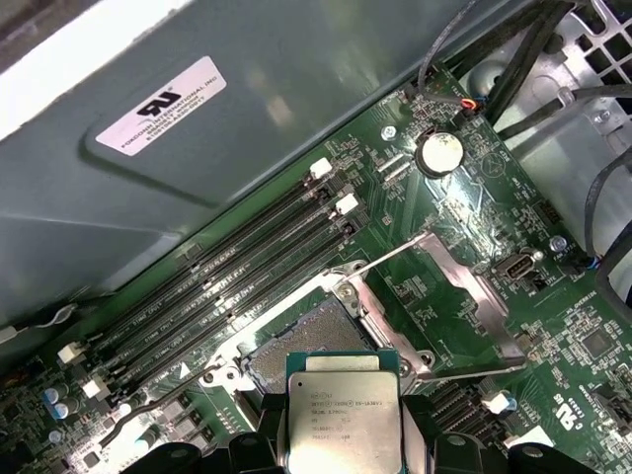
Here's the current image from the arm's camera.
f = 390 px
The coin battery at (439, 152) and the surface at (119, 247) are 0.15 m apart.
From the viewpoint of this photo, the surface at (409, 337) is 0.20 m away.
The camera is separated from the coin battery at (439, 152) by 0.19 m.
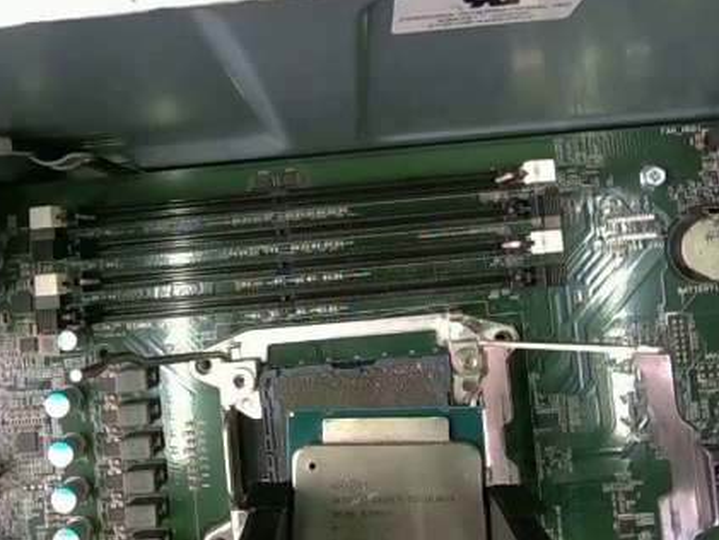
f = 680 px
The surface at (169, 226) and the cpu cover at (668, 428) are 0.17 m apart.
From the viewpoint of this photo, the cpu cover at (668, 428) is 0.21 m away.
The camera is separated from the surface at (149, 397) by 0.21 m.
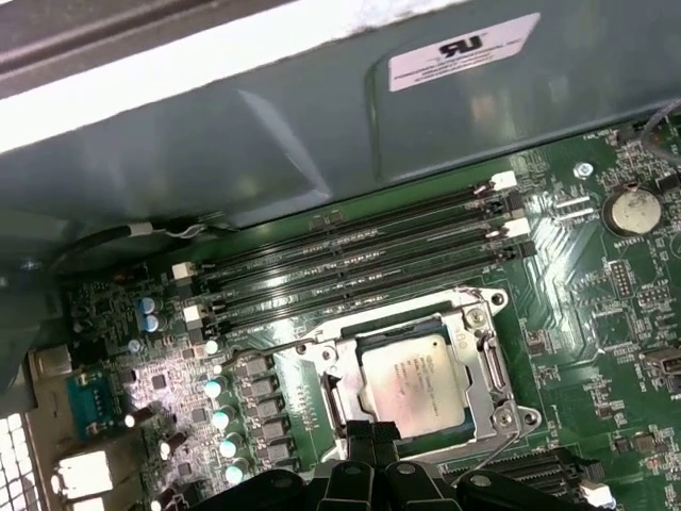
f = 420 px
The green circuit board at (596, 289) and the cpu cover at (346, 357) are 0.12 m apart.
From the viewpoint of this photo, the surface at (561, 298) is 0.19 m away.
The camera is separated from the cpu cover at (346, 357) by 0.19 m.
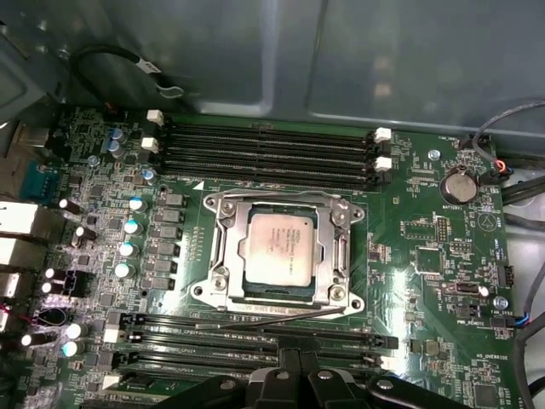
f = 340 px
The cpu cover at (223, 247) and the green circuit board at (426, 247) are 0.13 m apart.
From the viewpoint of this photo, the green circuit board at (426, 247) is 0.21 m away.
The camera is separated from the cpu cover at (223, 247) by 0.20 m.
